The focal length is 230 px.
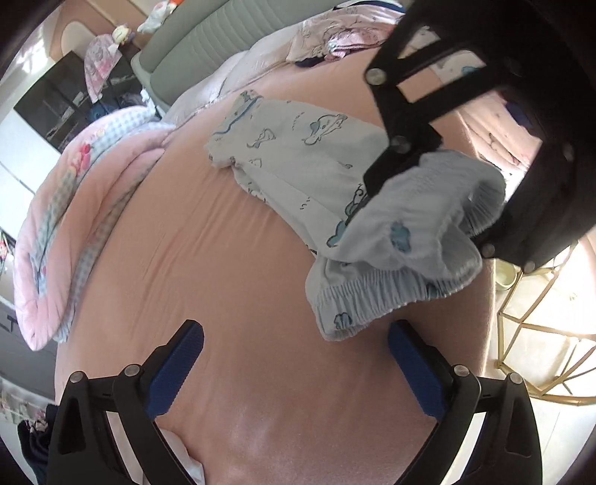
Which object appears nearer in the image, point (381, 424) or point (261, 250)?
point (381, 424)

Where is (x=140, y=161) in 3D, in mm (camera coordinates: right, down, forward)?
(-472, -284, 539)

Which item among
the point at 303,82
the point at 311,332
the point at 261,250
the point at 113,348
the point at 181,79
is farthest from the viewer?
the point at 181,79

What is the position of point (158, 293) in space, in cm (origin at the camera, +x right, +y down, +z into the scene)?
(-14.5, 4.1, 21.1)

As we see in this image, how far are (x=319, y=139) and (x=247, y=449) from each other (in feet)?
0.724

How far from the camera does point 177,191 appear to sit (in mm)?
327

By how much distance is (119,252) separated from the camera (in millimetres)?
389

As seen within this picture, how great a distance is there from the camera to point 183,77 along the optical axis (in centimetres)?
95.5

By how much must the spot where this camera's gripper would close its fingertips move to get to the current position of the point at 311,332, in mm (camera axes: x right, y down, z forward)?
(8, 5, -17)

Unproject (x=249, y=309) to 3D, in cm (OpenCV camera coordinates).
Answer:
(-2.9, 3.4, 14.0)

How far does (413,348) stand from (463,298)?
3.5cm

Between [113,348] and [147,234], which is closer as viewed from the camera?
[113,348]

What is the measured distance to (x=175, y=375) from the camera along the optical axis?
0.075 metres

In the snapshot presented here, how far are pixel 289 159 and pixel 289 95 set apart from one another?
0.649ft

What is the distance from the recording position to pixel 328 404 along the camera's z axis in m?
0.090

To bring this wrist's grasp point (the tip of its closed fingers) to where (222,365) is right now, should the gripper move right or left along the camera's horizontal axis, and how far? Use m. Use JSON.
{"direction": "left", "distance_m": 0.046}

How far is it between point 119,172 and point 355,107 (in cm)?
66.2

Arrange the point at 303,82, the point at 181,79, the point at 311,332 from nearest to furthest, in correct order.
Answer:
the point at 311,332, the point at 303,82, the point at 181,79

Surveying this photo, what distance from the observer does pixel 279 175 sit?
0.180 meters

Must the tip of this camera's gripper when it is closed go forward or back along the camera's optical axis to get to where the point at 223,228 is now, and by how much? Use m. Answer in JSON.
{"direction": "forward", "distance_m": 0.067}

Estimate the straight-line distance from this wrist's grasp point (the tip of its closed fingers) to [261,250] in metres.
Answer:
0.052

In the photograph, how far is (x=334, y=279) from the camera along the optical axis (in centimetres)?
9.0

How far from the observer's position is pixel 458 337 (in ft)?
0.246

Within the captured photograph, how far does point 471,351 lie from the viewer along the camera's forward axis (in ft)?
0.226

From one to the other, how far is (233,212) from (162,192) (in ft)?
0.916

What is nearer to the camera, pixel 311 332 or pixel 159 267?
pixel 311 332

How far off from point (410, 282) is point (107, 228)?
0.812m
